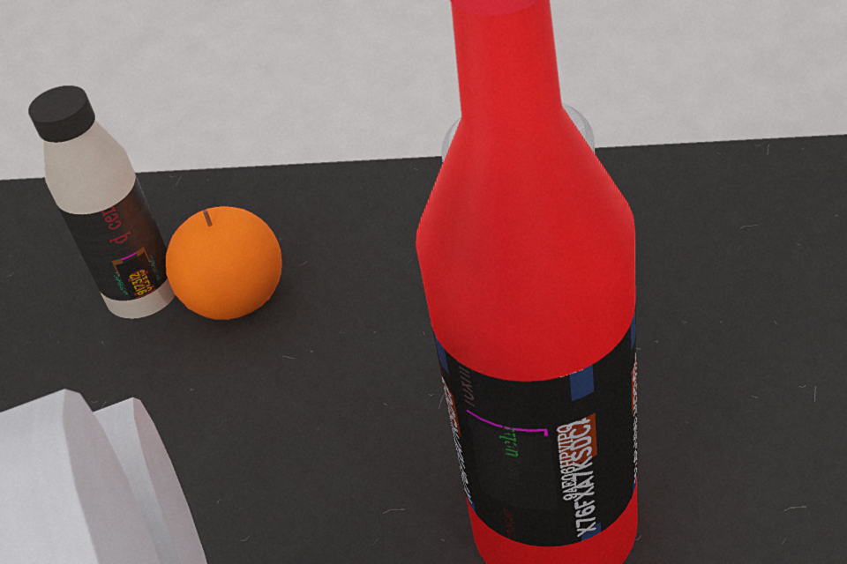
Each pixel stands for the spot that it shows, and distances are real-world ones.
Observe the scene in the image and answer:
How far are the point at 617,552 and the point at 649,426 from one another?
81 millimetres

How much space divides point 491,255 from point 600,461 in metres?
0.118

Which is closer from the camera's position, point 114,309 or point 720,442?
point 720,442

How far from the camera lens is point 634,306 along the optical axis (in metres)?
0.417

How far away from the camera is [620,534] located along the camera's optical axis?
0.496 m

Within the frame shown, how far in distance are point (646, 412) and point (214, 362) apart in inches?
9.19

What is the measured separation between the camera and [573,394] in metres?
0.409

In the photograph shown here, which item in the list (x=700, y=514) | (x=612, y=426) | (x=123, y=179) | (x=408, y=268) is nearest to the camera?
(x=612, y=426)

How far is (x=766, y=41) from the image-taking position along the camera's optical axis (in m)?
1.881

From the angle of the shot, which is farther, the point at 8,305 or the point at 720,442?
the point at 8,305

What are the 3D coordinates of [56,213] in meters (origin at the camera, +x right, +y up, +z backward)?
(-0.235, 0.044, -0.739)

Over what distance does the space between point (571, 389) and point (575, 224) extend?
6.8 cm

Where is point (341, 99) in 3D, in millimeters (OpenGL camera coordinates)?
(-137, 306, -1932)

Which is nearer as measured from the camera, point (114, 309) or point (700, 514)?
point (700, 514)

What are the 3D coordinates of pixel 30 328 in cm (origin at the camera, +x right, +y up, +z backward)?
(-22.8, -2.7, -67.0)

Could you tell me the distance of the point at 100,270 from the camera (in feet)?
2.090

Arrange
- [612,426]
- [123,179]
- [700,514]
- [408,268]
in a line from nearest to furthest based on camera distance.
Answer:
[612,426], [700,514], [123,179], [408,268]

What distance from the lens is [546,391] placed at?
1.329 ft

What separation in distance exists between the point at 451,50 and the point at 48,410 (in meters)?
1.806

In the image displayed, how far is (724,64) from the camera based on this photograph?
1.854m

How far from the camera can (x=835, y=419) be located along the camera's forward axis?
1.807 ft

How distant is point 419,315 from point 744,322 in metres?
0.172

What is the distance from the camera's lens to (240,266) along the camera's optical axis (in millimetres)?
614
